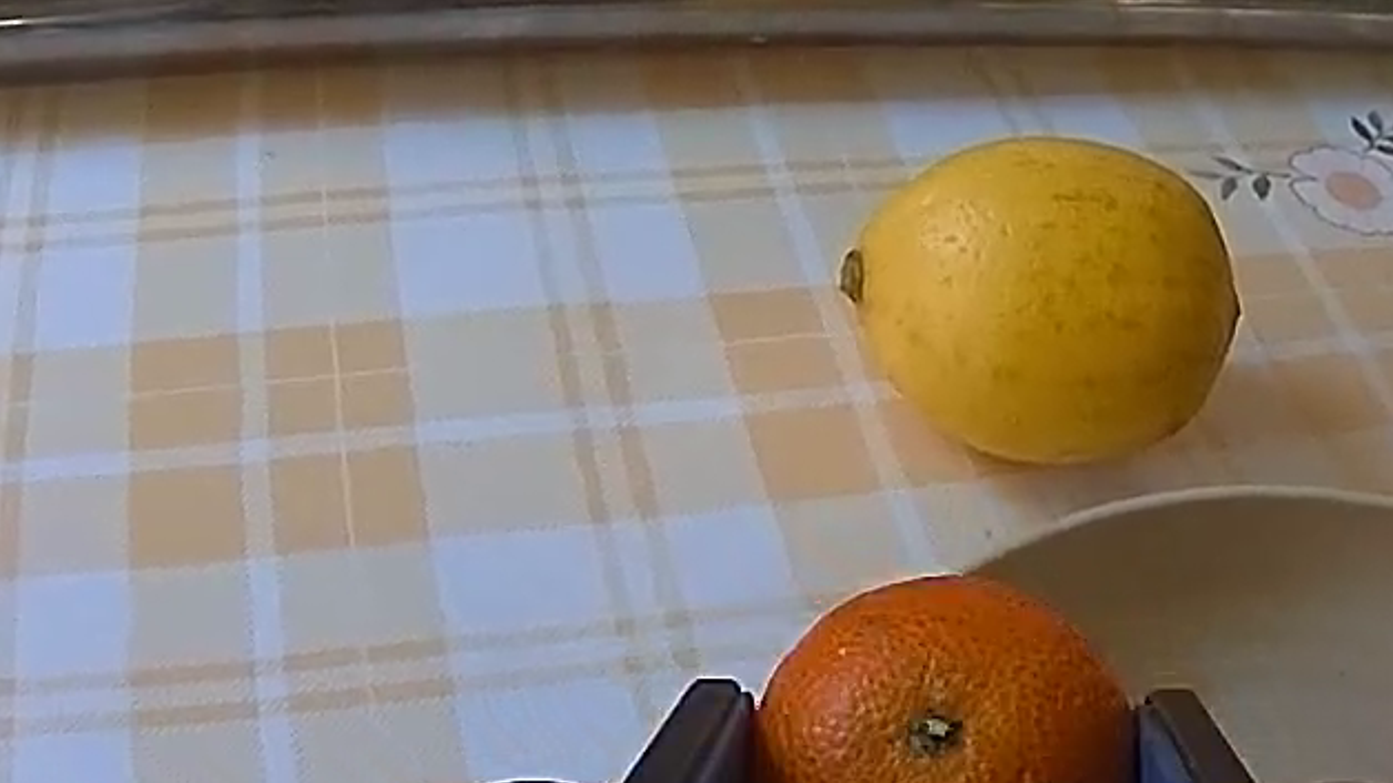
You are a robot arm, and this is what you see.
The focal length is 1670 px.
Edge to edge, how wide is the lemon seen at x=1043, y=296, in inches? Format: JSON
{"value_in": 2.3}
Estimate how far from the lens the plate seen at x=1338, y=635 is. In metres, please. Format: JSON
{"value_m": 0.259}
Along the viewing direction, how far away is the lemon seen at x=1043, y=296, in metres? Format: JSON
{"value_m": 0.258}
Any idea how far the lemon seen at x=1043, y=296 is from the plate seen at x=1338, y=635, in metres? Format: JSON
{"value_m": 0.072}
